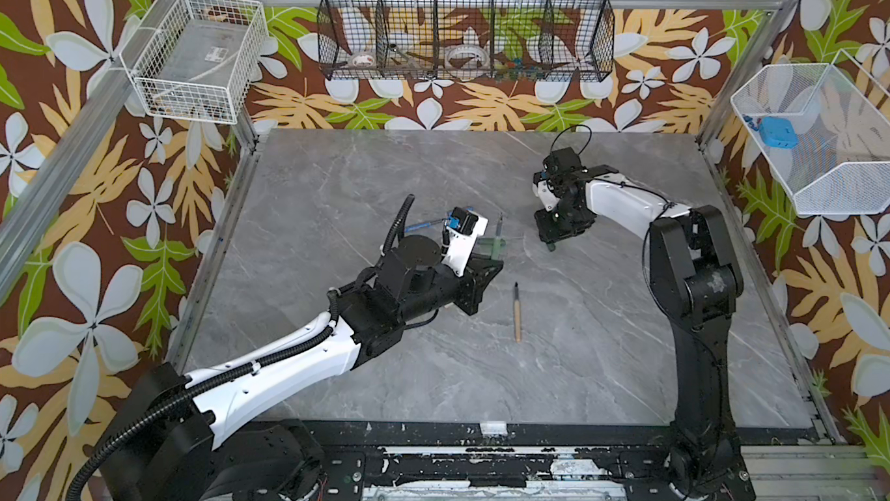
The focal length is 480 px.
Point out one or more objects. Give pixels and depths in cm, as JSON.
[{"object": "white mesh basket", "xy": [840, 143], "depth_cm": 82.4}, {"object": "white wire basket", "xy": [196, 57], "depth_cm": 87.4}, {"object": "black base rail", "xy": [370, 462], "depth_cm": 77.4}, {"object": "black wire basket", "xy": [383, 26], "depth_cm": 98.6}, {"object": "blue object in basket", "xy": [778, 132], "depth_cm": 87.2}]
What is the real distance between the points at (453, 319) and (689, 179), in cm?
68.7
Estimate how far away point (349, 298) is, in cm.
60.3
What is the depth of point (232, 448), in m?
0.530
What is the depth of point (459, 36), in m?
1.000
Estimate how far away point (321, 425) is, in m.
0.828
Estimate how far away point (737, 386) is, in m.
0.850
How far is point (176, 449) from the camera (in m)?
0.403
